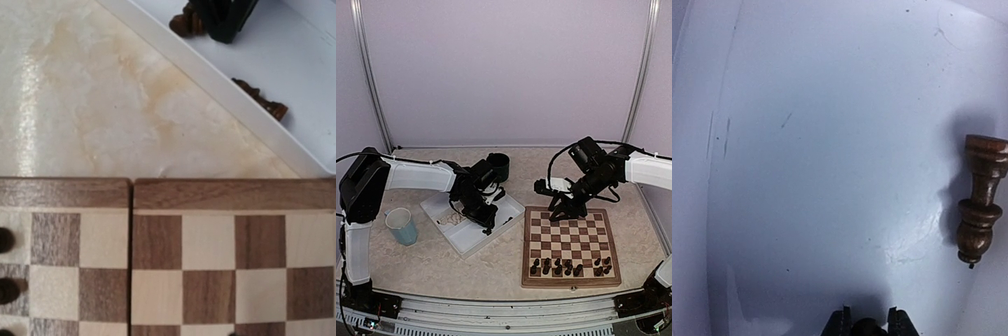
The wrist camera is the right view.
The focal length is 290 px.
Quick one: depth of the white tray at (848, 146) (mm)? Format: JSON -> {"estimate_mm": 85}
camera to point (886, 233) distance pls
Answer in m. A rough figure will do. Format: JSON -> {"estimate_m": 0.09}
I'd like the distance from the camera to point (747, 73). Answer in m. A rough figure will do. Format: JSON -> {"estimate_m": 0.08}
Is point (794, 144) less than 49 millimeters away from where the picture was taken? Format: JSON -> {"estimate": false}
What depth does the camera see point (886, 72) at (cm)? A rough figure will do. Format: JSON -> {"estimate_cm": 8}
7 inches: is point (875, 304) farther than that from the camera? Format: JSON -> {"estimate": false}
